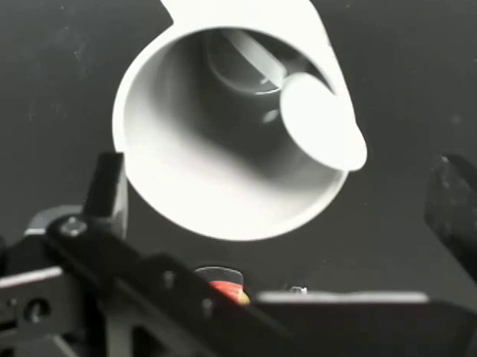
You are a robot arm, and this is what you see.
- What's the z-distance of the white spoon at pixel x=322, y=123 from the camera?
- 19.3cm.
